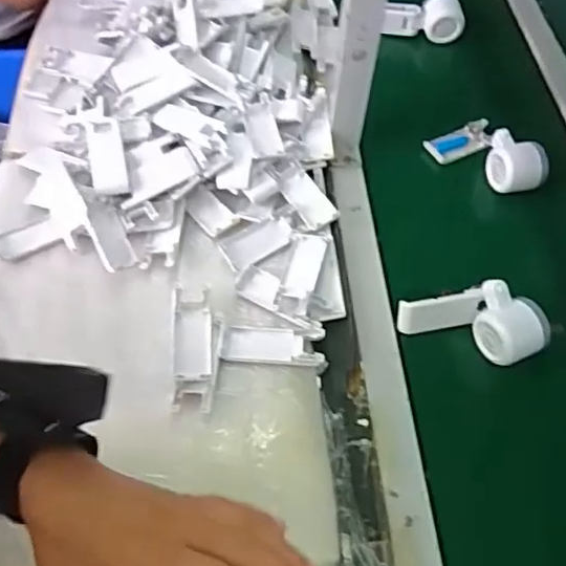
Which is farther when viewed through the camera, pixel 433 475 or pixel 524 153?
pixel 524 153

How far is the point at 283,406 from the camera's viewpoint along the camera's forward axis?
592 mm

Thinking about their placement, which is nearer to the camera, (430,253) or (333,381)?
(333,381)

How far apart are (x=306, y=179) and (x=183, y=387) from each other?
294 mm

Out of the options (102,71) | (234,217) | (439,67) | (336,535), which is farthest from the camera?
(439,67)

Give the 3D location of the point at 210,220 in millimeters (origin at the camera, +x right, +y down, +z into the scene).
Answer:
(-84, -72, 707)

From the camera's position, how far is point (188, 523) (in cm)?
33.6

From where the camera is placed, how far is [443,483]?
0.58 meters

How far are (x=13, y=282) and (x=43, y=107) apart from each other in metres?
0.25

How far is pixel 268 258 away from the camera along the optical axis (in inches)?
26.90

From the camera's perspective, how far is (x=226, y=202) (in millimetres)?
723

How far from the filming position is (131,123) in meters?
0.72

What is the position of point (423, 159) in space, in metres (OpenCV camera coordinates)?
(0.191, -0.167, 0.825)

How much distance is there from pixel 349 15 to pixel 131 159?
28.9 centimetres

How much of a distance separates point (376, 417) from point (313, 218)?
0.24 metres

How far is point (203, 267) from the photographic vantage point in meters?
0.67

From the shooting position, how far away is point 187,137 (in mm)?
709

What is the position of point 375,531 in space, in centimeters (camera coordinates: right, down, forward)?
(8.1, 21.8, 54.4)

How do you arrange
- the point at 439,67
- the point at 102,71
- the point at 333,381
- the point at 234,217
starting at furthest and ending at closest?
the point at 439,67 → the point at 102,71 → the point at 234,217 → the point at 333,381

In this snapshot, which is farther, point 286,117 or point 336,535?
point 286,117

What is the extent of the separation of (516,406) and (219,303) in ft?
1.04

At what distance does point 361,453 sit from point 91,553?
31.2 cm

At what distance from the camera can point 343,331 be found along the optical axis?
0.64 m
